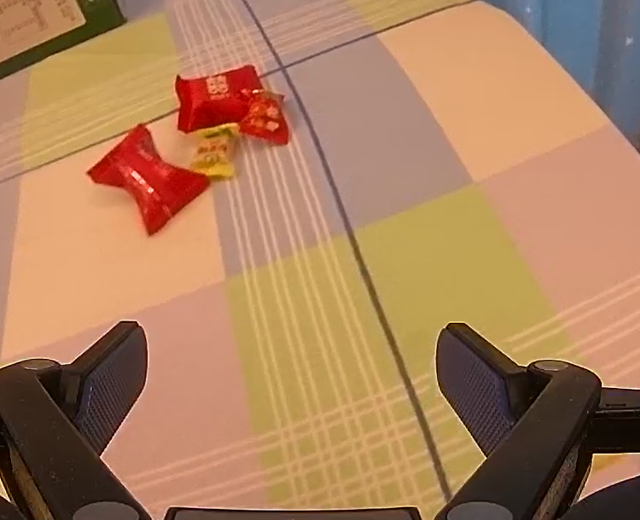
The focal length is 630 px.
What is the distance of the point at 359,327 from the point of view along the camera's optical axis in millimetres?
316

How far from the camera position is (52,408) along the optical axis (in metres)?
0.081

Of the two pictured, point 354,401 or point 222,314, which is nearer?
point 354,401

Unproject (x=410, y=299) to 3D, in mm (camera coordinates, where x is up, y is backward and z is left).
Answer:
(-20, -320, -46)

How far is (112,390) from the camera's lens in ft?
0.352

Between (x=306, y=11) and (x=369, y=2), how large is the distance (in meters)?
0.055

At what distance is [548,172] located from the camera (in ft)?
1.138

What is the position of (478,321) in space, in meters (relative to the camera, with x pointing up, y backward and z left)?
(-0.031, -0.302, -0.076)

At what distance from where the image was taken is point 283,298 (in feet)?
1.110

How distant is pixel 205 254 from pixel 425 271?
0.422ft

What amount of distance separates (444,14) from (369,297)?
263 mm

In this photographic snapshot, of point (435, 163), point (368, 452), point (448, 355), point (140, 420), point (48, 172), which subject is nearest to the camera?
point (448, 355)

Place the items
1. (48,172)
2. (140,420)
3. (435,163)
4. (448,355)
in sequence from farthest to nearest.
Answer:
1. (48,172)
2. (435,163)
3. (140,420)
4. (448,355)

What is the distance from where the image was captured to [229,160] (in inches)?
16.10

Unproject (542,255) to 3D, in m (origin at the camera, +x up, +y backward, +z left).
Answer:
(0.001, -0.315, -0.114)

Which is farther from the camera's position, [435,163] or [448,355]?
[435,163]

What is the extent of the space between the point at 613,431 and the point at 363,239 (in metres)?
0.266

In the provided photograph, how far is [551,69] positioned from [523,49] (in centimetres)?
3.2

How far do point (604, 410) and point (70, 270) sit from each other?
36.0 cm

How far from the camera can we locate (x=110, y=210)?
41.3 cm

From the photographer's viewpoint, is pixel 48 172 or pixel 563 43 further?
pixel 563 43

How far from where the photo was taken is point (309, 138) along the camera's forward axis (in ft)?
1.357

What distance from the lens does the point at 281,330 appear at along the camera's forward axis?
12.80 inches
